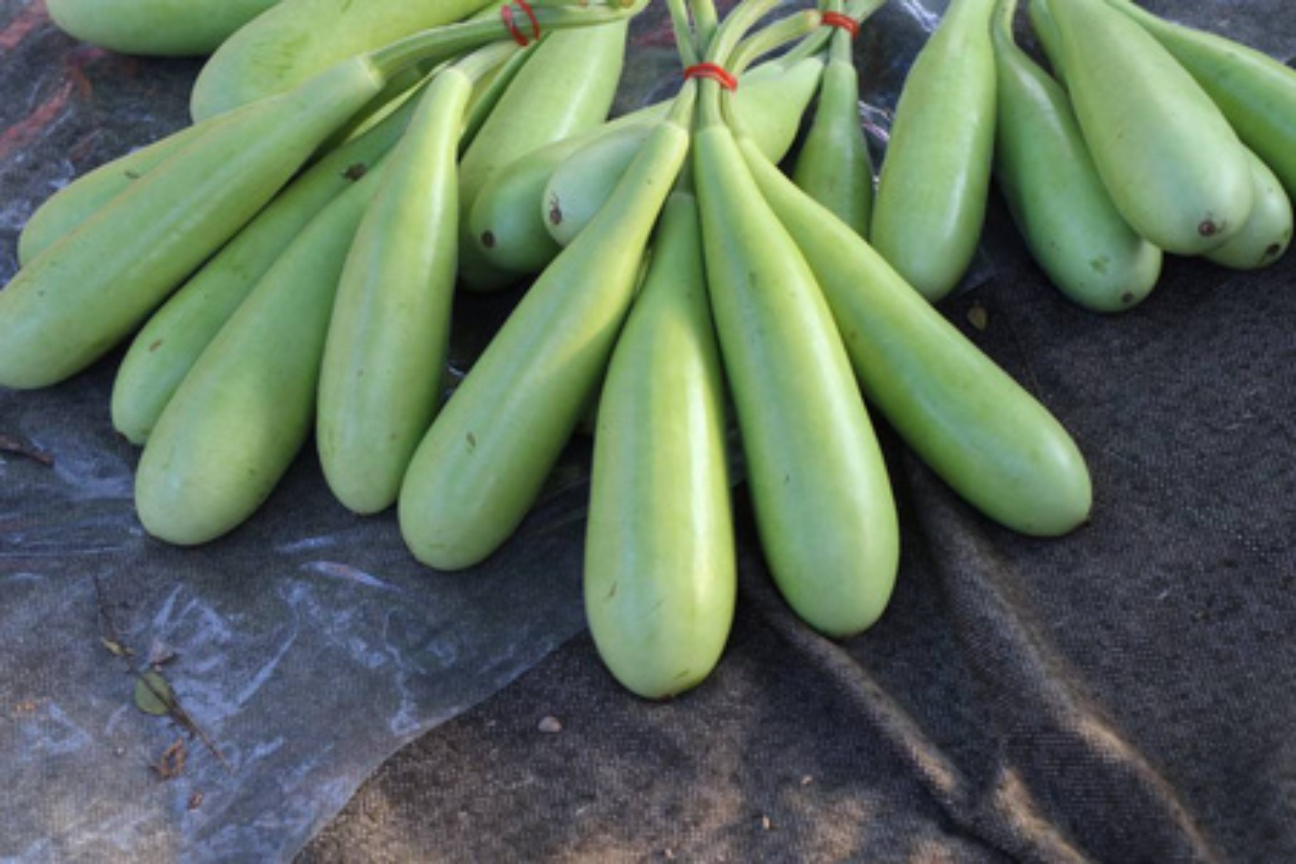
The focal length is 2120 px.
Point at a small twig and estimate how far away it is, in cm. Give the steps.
Position in the image: (151, 678)
Endpoints: (90, 577), (228, 773)
Apparent size = √((228 − 90)² + (773 − 577)²) = 240 px
True size ≈ 11.8 cm
Distance = focal length × true size / apparent size = 2120 × 11.8 / 240 = 104.2 cm
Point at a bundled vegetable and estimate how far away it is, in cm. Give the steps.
Position in the image: (660, 479)
Endpoints: (655, 698), (684, 185)
Apparent size = √((684 − 655)² + (698 − 185)²) = 514 px
True size ≈ 23.3 cm
Distance = focal length × true size / apparent size = 2120 × 23.3 / 514 = 96.1 cm
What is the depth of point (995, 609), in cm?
100.6
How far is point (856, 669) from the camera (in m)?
0.99
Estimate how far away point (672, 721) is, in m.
0.99
